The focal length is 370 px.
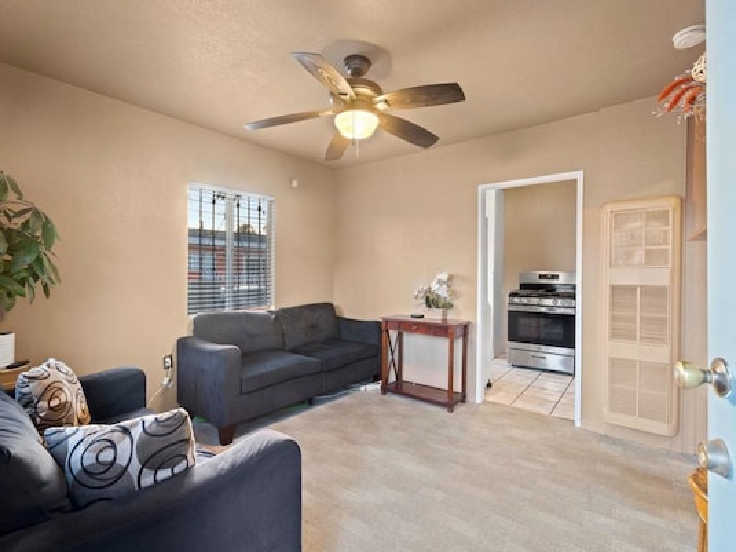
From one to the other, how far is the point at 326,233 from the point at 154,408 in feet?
8.73

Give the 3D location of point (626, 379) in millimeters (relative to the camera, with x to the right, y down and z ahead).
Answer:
(1984, 790, 2819)

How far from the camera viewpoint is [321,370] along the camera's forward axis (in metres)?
3.55

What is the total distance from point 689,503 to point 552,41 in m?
2.71

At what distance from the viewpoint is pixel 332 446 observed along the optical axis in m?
2.72

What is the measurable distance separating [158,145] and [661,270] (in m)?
4.08

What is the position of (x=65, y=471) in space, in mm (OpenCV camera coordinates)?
(-878, 567, 1098)

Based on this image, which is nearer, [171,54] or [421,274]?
[171,54]

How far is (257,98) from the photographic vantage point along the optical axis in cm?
283

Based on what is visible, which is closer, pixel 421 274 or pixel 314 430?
pixel 314 430

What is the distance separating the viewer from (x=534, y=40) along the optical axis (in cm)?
208

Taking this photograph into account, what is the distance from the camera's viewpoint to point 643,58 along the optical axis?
224cm

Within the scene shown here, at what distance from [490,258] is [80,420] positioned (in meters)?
3.56

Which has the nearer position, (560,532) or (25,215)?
(560,532)

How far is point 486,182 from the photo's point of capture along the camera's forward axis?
11.9 feet

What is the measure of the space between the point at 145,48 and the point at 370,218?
2783 millimetres

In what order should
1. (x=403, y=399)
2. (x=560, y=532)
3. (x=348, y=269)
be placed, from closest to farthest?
1. (x=560, y=532)
2. (x=403, y=399)
3. (x=348, y=269)

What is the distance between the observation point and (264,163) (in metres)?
4.02

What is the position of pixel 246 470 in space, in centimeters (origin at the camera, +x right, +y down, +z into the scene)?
(-40, 65, 125)

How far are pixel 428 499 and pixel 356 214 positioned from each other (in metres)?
3.34

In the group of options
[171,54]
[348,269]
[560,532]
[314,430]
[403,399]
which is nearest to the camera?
[560,532]

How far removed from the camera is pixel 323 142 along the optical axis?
3.82 meters

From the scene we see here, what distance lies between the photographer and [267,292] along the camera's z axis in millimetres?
4205
